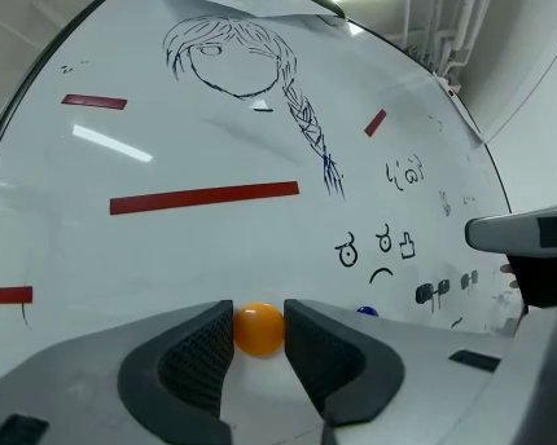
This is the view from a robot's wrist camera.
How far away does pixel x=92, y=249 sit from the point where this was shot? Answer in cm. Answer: 8.4 cm
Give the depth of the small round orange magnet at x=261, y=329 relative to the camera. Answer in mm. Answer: 104 mm
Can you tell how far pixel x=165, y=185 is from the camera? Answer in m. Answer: 0.109 m
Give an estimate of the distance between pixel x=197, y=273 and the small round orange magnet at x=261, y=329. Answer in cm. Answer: 4.8 cm
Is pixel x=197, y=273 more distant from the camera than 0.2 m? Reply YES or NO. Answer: NO
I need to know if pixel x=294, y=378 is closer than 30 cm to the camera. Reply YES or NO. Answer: YES
